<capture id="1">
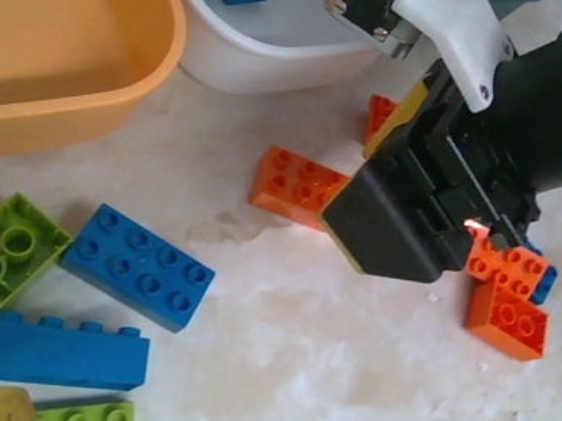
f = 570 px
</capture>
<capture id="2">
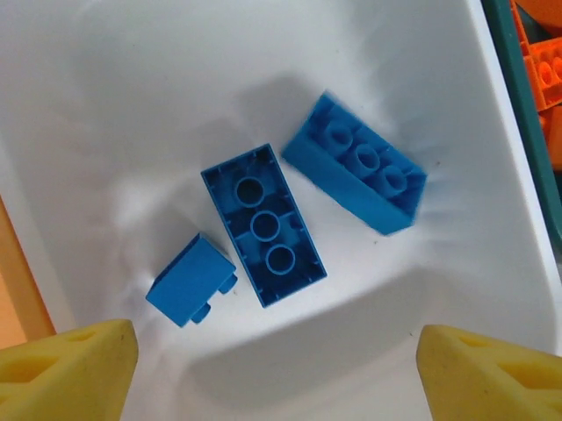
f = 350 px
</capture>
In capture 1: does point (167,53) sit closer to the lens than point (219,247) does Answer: yes
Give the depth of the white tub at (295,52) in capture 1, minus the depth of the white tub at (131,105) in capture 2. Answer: 6 inches
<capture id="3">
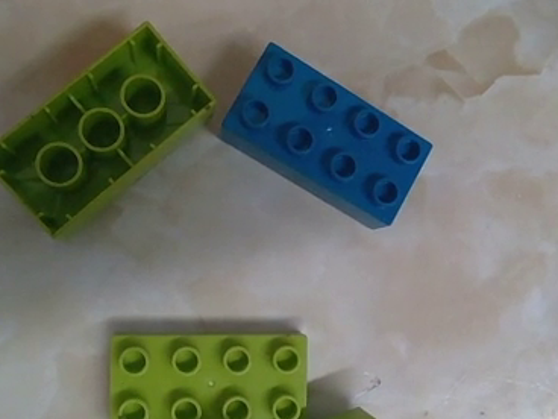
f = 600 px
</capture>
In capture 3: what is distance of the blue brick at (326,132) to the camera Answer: ~8 inches
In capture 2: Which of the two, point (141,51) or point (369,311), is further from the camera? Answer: point (369,311)
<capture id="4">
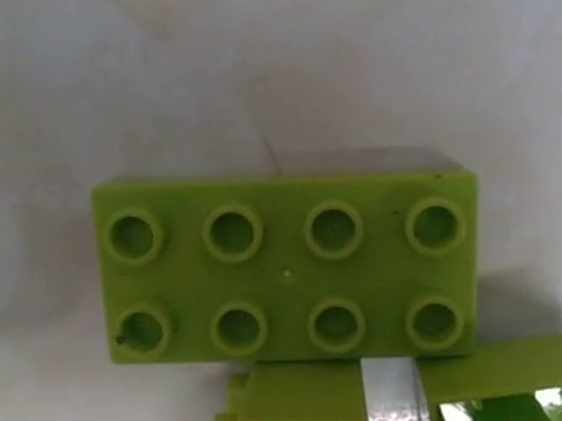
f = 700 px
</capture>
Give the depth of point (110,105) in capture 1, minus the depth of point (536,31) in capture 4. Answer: 5 inches
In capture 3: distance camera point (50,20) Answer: ~8 inches
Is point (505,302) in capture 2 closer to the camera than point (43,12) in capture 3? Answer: yes
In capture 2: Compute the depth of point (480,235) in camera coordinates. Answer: ~6 inches
